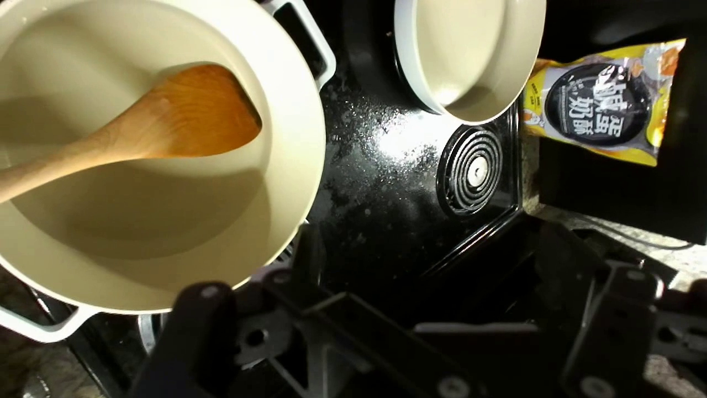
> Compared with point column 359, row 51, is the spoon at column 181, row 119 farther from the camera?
Nope.
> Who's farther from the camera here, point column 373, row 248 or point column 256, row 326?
Point column 373, row 248.
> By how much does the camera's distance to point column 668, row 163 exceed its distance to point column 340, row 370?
Roughly 593 millimeters.
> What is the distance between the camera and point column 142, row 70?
Roughly 352 millimeters.
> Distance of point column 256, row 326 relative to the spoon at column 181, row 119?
Roughly 285 millimeters.
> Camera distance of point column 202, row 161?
Roughly 408 millimeters.
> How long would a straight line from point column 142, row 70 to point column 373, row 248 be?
Roughly 383 millimeters.
